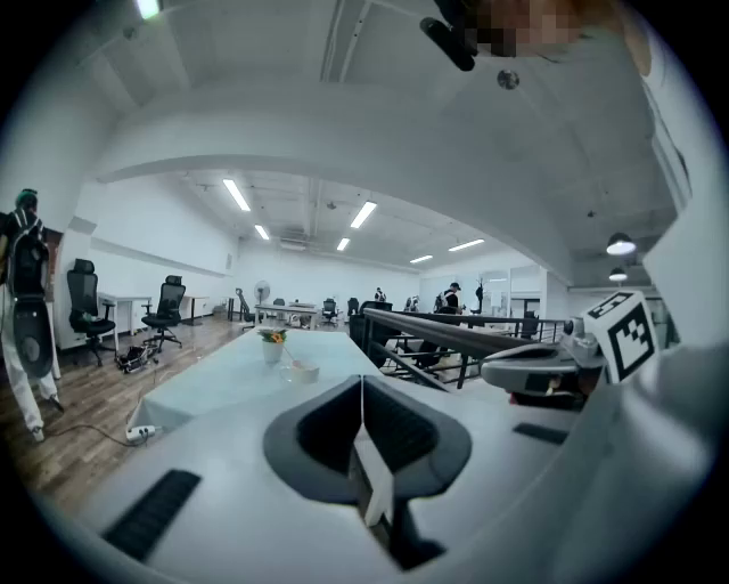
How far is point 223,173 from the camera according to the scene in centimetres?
239.3

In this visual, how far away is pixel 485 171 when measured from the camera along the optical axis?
1480 millimetres

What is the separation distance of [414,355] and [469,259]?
502.4cm

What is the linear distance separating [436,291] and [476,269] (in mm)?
1489

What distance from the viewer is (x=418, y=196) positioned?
1.56 meters

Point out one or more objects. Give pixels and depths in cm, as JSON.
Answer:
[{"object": "cup", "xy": [302, 371], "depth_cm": 52.4}, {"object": "little flower pot", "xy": [270, 348], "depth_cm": 69.7}]

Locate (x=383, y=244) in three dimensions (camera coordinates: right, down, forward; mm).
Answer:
(735, -1724, 6118)

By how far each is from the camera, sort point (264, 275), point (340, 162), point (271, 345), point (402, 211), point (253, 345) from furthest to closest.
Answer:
point (264, 275) → point (402, 211) → point (340, 162) → point (253, 345) → point (271, 345)

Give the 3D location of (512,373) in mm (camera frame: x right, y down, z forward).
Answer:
(157, 86, 137)

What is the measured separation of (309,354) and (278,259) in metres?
5.56

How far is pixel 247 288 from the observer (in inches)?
210.92

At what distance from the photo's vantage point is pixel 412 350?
2.18 metres

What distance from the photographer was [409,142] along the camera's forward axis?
4.301 ft

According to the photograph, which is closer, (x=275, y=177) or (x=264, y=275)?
(x=275, y=177)

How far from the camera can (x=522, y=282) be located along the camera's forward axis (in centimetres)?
378.6

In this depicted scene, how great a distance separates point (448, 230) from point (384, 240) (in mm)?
2225

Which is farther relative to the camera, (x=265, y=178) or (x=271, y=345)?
(x=265, y=178)

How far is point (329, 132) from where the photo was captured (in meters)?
1.20
